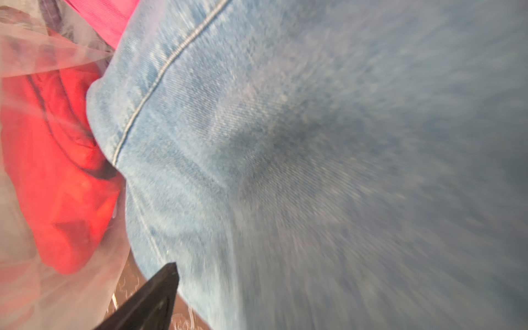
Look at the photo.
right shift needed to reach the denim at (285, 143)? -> Yes
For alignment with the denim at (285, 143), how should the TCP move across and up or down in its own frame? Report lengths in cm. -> 1.3 right, 5.5 up
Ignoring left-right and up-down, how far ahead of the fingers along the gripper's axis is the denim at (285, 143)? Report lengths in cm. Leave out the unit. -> 2.6
